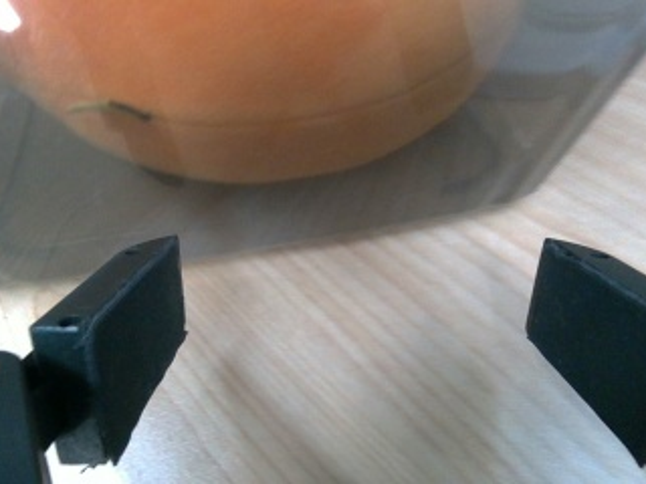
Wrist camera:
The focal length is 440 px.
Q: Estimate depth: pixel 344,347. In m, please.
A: 0.118 m
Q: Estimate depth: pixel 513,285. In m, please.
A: 0.127 m
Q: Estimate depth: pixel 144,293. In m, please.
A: 0.078 m
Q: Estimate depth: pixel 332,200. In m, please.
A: 0.144 m
